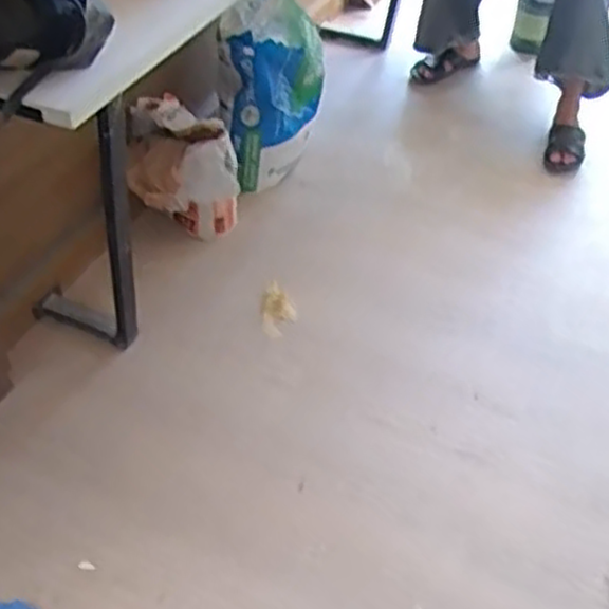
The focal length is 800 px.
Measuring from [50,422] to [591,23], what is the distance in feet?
5.87

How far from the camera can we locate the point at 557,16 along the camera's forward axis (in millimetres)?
2397

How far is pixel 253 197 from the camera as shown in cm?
227.2

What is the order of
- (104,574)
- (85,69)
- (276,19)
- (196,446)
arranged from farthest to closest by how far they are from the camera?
(276,19)
(196,446)
(104,574)
(85,69)

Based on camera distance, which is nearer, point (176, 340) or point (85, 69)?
point (85, 69)

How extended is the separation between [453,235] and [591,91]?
650mm

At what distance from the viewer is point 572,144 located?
247.3cm

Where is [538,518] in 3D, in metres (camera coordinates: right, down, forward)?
(0.474, 0.436, 1.622)

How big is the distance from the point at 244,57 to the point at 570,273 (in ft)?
3.24

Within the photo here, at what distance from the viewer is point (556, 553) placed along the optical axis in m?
1.57

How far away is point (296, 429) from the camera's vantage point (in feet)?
5.89

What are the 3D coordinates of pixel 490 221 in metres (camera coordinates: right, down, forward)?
(0.508, -0.224, 2.261)

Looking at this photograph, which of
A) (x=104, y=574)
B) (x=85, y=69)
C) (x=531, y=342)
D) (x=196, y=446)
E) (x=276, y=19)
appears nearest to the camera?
(x=85, y=69)

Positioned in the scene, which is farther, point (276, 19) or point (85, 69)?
point (276, 19)

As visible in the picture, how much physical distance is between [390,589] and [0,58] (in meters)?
1.16

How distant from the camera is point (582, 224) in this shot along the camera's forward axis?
221.0 centimetres

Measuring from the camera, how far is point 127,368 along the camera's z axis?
6.222 feet

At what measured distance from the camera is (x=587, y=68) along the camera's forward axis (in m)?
2.37

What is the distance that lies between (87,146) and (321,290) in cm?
69.4

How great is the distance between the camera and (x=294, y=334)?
2.01 metres

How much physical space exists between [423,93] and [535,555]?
1.66m

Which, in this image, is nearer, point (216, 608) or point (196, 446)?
point (216, 608)

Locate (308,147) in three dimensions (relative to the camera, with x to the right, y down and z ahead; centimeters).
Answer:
(0.8, -45.6, 239.1)
